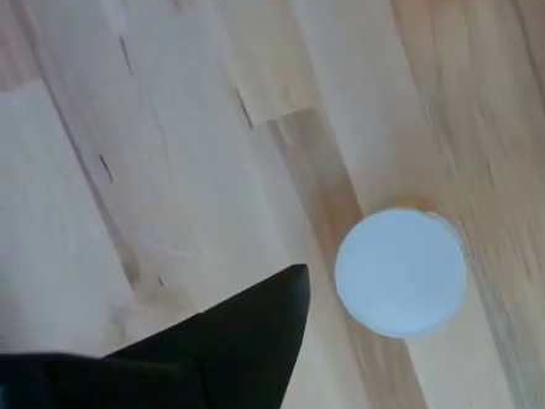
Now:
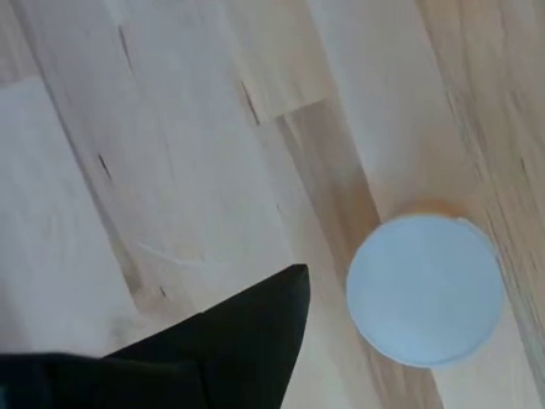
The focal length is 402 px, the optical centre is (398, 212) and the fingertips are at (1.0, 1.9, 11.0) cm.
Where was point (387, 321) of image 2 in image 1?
[372, 300]
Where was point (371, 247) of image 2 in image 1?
[355, 238]
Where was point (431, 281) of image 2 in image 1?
[407, 263]
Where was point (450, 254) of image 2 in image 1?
[423, 241]
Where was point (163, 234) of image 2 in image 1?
[160, 227]
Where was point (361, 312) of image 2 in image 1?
[348, 291]
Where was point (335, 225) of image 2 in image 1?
[322, 219]
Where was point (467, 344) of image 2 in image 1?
[437, 317]
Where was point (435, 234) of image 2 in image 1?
[409, 226]
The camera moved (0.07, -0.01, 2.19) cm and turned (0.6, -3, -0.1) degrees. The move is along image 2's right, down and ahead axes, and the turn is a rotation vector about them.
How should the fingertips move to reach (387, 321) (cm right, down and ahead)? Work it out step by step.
Match in image 1: (372, 300)
Lens distortion: small
With the camera's turn undone = (372, 300) rotated by (-0.6, 3, 0.1) degrees = (393, 304)
Shift in y = 304 - 321 = -17 px
Pixels from centre = 304 - 212 = 92 px
Depth = (focal length · move down - pixels from centre · move ahead) / shift = (402 · (-0.01) - 92 · 2.19) / (-17) = (-4.02 - 201.48) / (-17) = -205.5 / (-17) = 12.1 cm
Right of the camera = (x - centre x) · depth / focal length = (387 - 398) · 12.1 / 402 = -0.3 cm
Down from the camera = (y - centre y) · depth / focal length = (321 - 212) · 12.1 / 402 = 3.3 cm
Offset = (right, down, depth) - fingertips = (-0.3, 3.3, 12.1) - (1.0, 1.9, 11.0) = (-1.3, 1.4, 1.1) cm
Between the fingers? maybe
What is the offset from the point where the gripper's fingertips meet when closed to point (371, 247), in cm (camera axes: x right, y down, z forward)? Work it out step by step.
Match in image 1: (355, 238)
Lens distortion: small
With the camera's turn undone = (355, 238) rotated by (-0.6, 3, 0.1) degrees = (376, 242)
Shift in x = 376 - 371 = 5 px, too small to triangulate
Estimated depth ≈ 11.3 cm
Right of the camera = (x - centre x) · depth / focal length = (371 - 398) · 11.3 / 402 = -0.8 cm
Down from the camera = (y - centre y) · depth / focal length = (247 - 212) · 11.3 / 402 = 1.0 cm
Offset = (right, down, depth) - fingertips = (-0.8, 1.0, 11.3) - (1.0, 1.9, 11.0) = (-1.8, -0.9, 0.3) cm
Between the fingers? maybe
